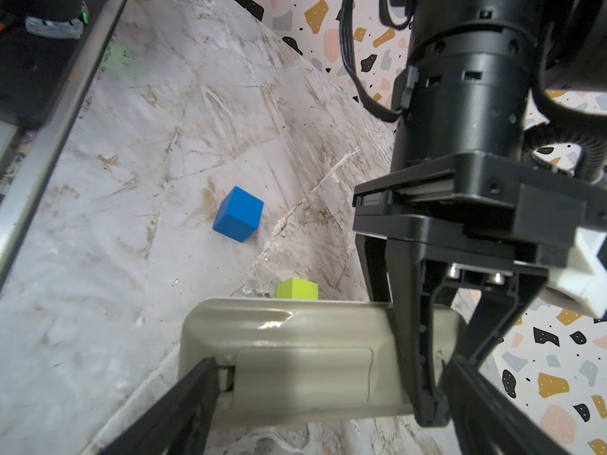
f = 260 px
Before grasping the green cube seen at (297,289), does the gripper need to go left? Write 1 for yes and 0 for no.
1

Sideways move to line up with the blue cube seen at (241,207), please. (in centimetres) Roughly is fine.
Estimate: 8 cm left.

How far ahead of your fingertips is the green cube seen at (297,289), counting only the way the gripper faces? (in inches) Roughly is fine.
Roughly 5 in ahead of the tips.

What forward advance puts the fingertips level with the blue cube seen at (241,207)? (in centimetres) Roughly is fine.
About 14 cm, forward only.

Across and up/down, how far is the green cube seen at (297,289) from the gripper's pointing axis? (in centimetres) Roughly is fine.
It's 3 cm left and 6 cm down.

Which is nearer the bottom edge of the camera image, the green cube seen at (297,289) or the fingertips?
The fingertips are nearer the bottom of the camera image than the green cube seen at (297,289).

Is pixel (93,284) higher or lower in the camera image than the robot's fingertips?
In the camera image, pixel (93,284) appears higher than the robot's fingertips.

